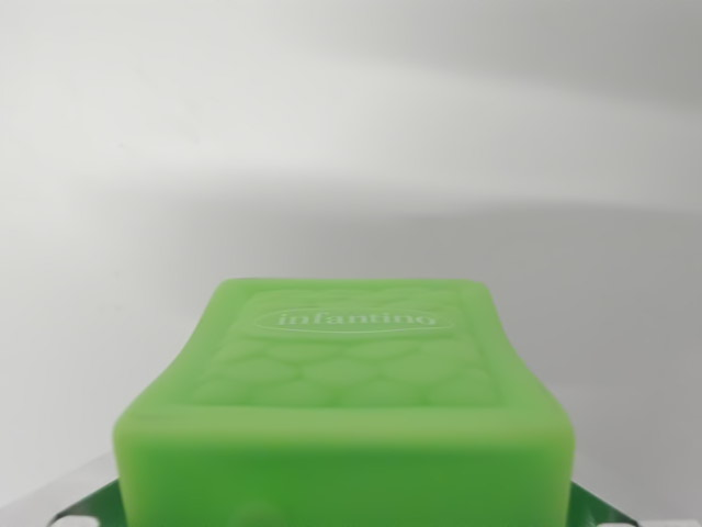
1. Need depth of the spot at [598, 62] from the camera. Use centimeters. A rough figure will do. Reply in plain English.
The estimated depth of the spot at [598, 62] from the camera is 15 centimeters.
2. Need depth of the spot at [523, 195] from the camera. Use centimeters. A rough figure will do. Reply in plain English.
The estimated depth of the spot at [523, 195] from the camera is 16 centimeters.
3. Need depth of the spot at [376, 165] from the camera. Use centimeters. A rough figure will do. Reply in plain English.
The estimated depth of the spot at [376, 165] from the camera is 16 centimeters.
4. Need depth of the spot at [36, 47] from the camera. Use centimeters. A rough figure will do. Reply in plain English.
The estimated depth of the spot at [36, 47] from the camera is 15 centimeters.
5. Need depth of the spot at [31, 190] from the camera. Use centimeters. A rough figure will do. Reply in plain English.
The estimated depth of the spot at [31, 190] from the camera is 16 centimeters.
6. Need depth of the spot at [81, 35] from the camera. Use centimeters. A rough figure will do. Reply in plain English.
The estimated depth of the spot at [81, 35] from the camera is 15 centimeters.
